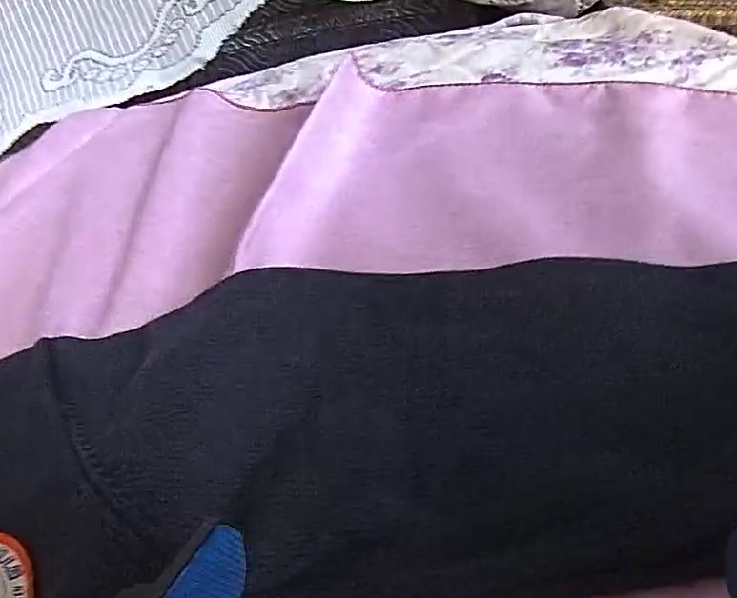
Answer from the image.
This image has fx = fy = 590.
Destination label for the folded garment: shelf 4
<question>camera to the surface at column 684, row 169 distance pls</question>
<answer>~20.9 cm.</answer>
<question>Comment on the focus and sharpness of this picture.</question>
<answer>The picture is somewhat soft, with fine detail smeared in places.</answer>
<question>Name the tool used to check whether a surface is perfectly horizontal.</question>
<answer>A spirit level</answer>
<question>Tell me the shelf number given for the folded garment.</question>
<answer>The folded garment should go on shelf 4.</answer>
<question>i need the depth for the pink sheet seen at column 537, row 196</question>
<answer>~22.4 cm.</answer>
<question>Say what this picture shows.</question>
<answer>A dark piece of fabric lies over pink cloth with a floral edge, with white embroidered fabric in the top left corner and blue-tipped gripper parts at the bottom.</answer>
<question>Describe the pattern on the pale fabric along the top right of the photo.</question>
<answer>It has a purple floral print on an off-white background.</answer>
